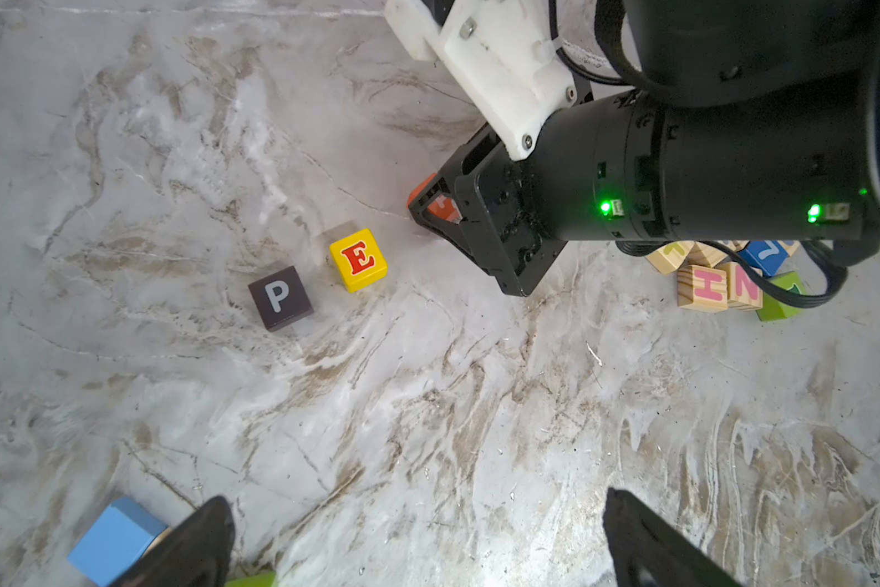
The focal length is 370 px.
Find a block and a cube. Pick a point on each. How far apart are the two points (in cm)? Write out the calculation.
Block: pixel (278, 293), depth ≈ 23.1 cm
Cube: pixel (126, 529), depth ≈ 19.6 cm
Gap across the image ≈ 13.4 cm
Depth gap = 23.1 - 19.6 = 3.5 cm
Total distance = √(gap across the image² + depth gap²) = √(13.4² + 3.5²) = 13.8 cm
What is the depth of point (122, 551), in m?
0.194
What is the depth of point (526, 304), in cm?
27.3
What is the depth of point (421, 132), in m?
0.285
